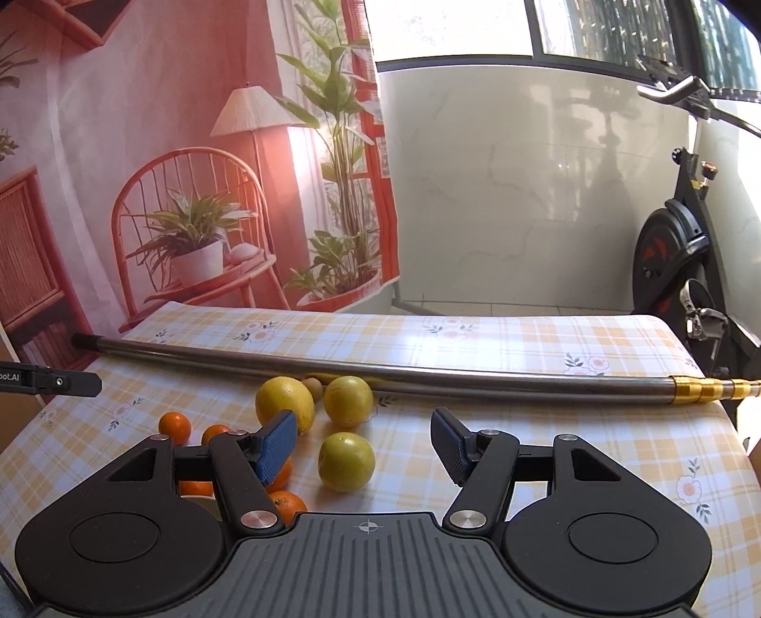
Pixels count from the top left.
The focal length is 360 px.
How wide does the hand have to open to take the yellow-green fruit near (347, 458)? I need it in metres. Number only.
0.043
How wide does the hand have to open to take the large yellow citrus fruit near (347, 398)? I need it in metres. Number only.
0.046
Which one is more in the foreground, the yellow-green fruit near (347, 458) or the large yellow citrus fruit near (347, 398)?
yellow-green fruit
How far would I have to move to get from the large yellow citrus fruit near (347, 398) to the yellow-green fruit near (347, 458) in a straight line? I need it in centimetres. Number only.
7.0
